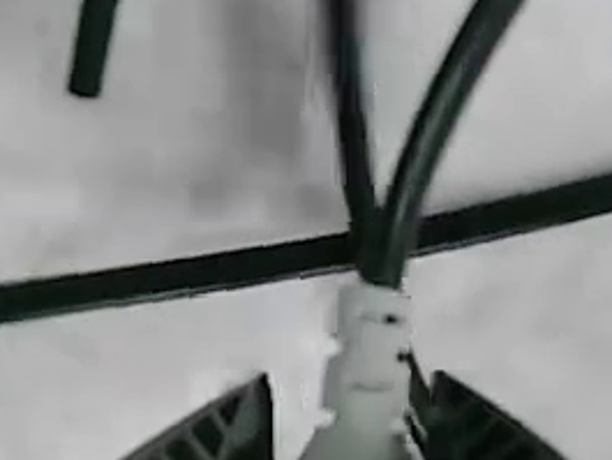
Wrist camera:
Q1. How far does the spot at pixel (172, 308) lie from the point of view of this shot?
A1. Approximately 14.2 cm

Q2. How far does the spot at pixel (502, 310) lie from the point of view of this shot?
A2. Approximately 13.5 cm

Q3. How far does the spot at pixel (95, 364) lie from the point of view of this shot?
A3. Approximately 14.9 cm

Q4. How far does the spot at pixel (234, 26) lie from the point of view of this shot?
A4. Approximately 11.7 cm

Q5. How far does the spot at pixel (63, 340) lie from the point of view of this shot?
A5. Approximately 14.8 cm

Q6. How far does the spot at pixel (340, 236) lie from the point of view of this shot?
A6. Approximately 13.2 cm

